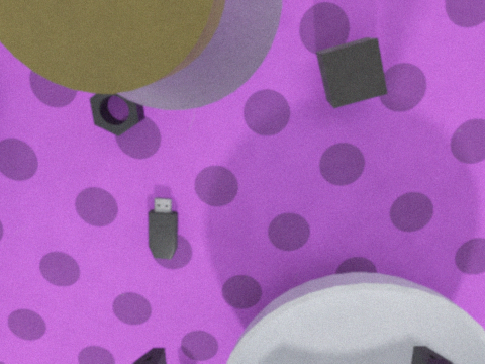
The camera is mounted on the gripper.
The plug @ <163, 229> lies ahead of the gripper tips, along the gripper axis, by 5.5 cm.
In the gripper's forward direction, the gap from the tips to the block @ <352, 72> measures 3.7 cm.
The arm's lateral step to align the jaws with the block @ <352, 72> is 2.4 cm right.
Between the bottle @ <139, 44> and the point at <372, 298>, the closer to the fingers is the point at <372, 298>.
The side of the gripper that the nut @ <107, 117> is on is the left.
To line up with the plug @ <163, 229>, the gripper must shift left.
